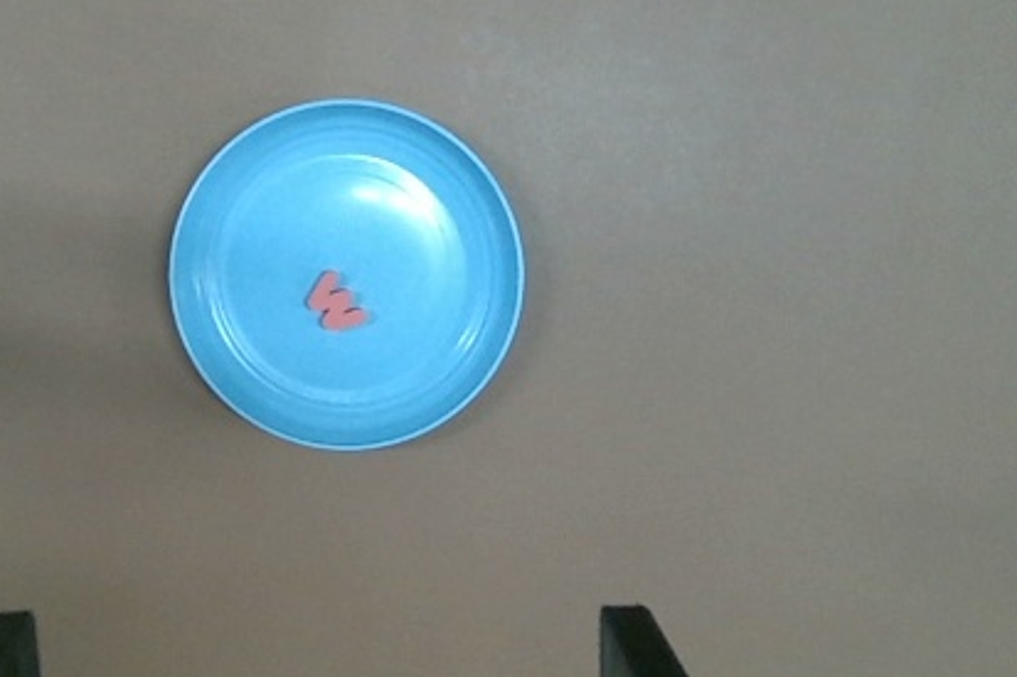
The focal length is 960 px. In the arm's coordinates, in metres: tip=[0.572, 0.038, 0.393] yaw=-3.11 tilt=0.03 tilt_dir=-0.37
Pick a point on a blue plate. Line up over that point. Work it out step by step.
Blue plate: pixel (348, 276)
Spot straight below the gripper: (377, 308)
Error right in the picture ~ -0.016 m
Error up in the picture ~ 0.019 m
Picture right, in the arm's axes = (cos(yaw), sin(yaw)) = (cos(-3.11), sin(-3.11)) = (-1.000, -0.032)
Picture up, in the arm's axes = (-sin(yaw), cos(yaw)) = (0.032, -1.000)
Move = error right * picture right + error up * picture up = -0.016 * (-1.000, -0.032) + 0.019 * (0.032, -1.000) = (0.017, -0.018) m
Target = tip + move = (0.572, 0.038) + (0.017, -0.018) = (0.589, 0.020) m
Length of the move = sqrt(0.017**2 + (-0.018)**2) = 0.025 m
Already lined up (within 0.02 m)? 0.025 >= 0.02, so no
